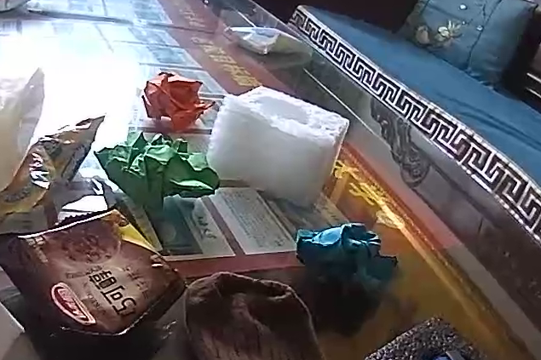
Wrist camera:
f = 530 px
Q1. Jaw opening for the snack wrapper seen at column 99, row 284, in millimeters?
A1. 65 mm

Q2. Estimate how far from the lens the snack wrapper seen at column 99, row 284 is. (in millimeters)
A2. 225 mm

